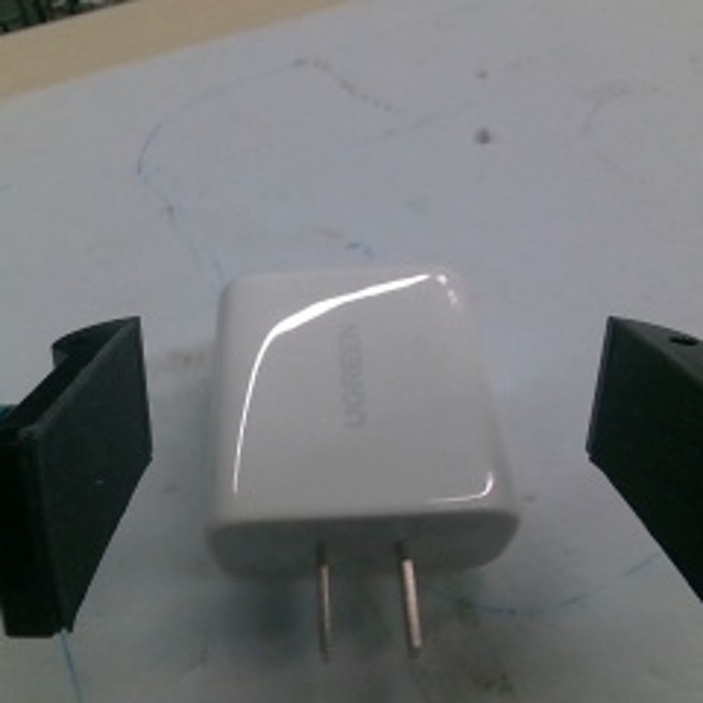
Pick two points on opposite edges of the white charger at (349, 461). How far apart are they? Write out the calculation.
Physical size ≈ 4.4 cm
Edges: (215, 466), (505, 457)
Size in the image = √((505 − 215)² + (466 − 457)²) = 290 px
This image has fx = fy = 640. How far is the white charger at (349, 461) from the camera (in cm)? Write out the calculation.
Depth = focal length × physical size ÷ size in the image = 640 × 4.4 ÷ 290 = 9.7 cm
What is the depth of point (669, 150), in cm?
18.1
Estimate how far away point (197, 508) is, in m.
0.121
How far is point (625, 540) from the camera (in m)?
0.115
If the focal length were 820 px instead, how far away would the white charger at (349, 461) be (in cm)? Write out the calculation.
Depth = focal length × physical size ÷ size in the image = 820 × 4.4 ÷ 290 = 12.4 cm
